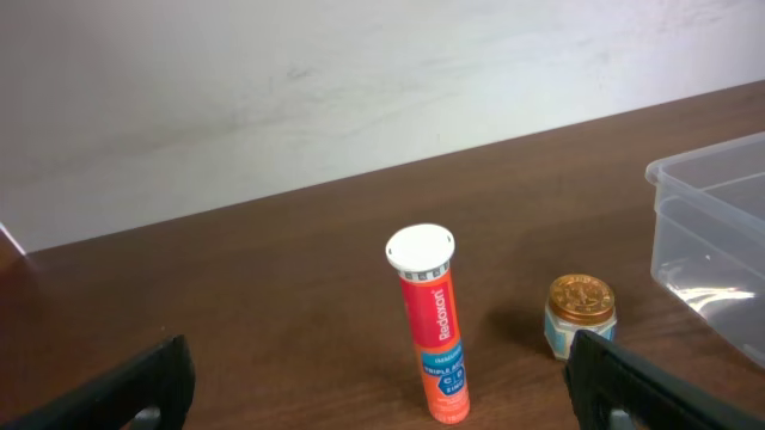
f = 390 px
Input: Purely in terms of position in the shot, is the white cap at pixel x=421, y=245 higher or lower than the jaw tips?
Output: The white cap at pixel x=421, y=245 is higher in the shot.
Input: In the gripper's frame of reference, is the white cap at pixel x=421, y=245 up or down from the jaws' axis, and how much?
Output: Go 20 mm down.
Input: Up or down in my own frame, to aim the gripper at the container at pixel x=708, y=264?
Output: It's down.
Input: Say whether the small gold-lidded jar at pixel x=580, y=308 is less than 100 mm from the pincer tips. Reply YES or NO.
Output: NO.
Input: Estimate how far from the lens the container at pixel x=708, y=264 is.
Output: 253 mm.
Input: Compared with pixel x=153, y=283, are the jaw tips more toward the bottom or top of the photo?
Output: The jaw tips are nearer the bottom of the photo than pixel x=153, y=283.
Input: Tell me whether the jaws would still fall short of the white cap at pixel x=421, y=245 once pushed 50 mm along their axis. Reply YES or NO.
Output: YES.
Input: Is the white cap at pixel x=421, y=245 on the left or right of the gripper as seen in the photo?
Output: Going by the photo, right.
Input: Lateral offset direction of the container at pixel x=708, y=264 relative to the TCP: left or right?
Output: The container at pixel x=708, y=264? right.
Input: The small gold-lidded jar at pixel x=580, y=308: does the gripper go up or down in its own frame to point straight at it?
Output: You'd move down.
